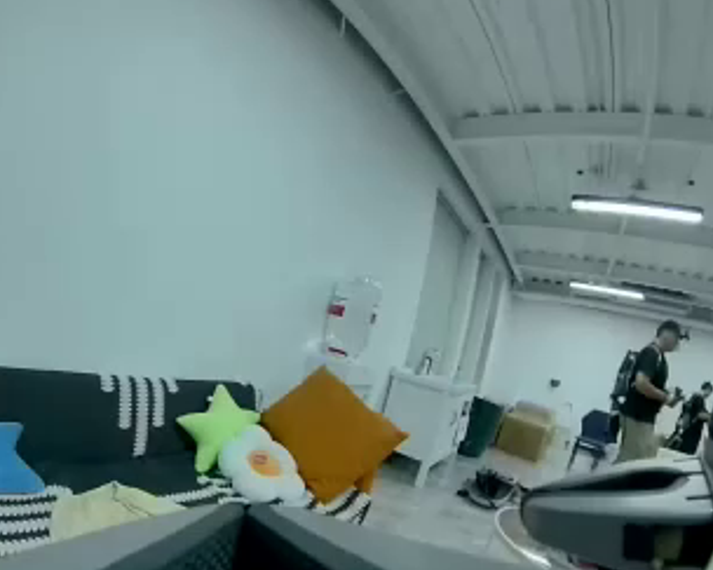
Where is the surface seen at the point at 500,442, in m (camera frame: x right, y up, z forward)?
(1.768, -1.756, 4.023)

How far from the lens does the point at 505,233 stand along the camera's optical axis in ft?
15.512

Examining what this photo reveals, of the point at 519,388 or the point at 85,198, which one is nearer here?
the point at 85,198

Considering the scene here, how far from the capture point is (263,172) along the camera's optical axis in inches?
59.62

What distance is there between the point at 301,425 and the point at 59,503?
890mm

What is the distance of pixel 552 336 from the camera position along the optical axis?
18.990ft

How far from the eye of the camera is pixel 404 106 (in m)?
2.597

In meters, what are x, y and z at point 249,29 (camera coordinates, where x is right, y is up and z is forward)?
(-0.392, 1.161, 1.394)

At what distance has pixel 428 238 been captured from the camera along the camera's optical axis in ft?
10.071

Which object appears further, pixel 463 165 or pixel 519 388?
pixel 519 388

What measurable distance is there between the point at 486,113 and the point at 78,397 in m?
3.172

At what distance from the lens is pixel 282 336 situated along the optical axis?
1.694 meters

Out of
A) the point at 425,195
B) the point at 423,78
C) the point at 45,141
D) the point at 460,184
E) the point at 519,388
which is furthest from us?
the point at 519,388

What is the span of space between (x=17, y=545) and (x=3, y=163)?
101.2cm

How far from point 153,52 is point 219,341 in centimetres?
115.6

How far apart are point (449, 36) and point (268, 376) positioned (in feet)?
7.403

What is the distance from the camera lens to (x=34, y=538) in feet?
1.332

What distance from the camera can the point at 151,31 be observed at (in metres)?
1.016

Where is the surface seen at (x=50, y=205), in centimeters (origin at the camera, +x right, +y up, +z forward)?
(-87.7, 27.7, 79.0)

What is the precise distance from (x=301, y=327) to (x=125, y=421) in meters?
1.016

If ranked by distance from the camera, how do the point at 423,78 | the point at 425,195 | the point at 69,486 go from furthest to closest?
1. the point at 425,195
2. the point at 423,78
3. the point at 69,486

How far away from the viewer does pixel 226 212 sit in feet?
4.458
